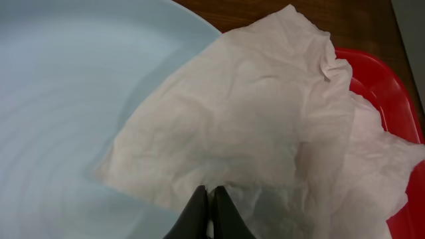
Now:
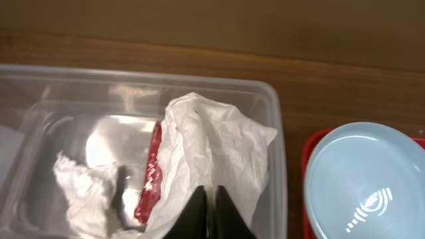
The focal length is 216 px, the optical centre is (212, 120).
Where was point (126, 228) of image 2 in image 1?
out of view
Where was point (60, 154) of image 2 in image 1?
out of view
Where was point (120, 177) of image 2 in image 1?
out of view
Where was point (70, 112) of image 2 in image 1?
out of view
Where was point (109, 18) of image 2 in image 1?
out of view
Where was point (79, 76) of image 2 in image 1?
out of view
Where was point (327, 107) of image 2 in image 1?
out of view
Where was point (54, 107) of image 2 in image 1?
out of view
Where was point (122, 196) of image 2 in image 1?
out of view
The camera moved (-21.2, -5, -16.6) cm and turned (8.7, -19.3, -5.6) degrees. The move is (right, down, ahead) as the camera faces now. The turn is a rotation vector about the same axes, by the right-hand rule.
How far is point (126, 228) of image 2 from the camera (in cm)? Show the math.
Same point in image 1: out of view, so can't triangulate
Depth ~ 21.9 cm
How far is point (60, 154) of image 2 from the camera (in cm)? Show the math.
Same point in image 1: out of view, so can't triangulate
Depth ~ 28.6 cm
